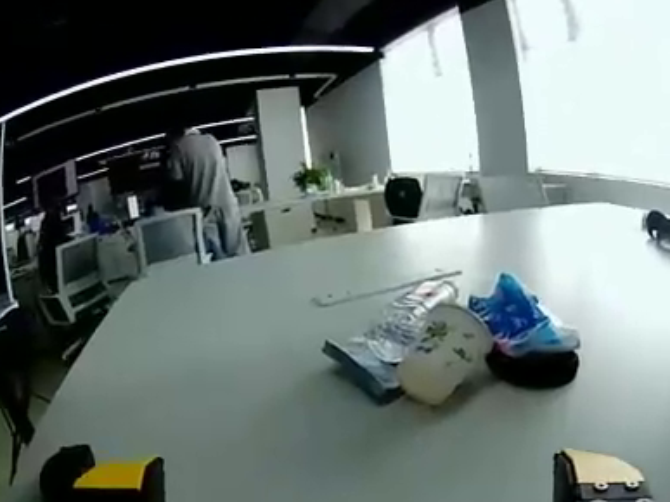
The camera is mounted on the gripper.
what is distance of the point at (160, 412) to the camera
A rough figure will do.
About 13 inches
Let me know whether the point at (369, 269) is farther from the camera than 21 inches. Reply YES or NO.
YES
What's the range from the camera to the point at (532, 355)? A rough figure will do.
About 13 inches
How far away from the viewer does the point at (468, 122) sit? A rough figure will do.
About 131 inches
